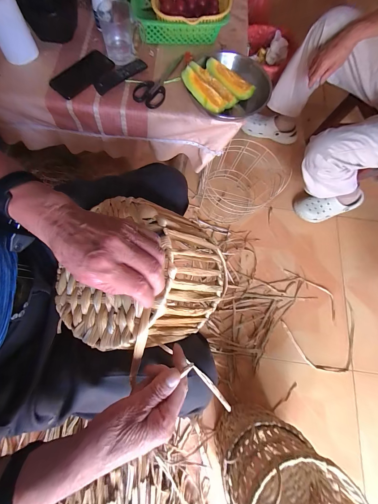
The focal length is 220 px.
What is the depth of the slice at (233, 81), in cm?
54.7
